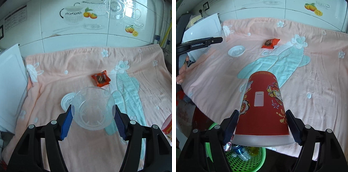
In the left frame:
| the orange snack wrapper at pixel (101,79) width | 6.4 cm |
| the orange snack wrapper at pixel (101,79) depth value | 38.6 cm |
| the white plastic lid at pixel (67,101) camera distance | 30.4 cm |
